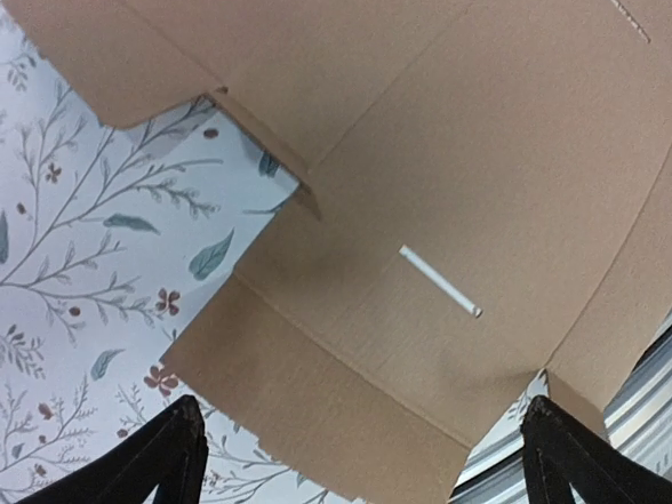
fingertip plane to the paper box seen at 501,138: 6 inches
required lateral move for the paper box seen at 501,138: Right
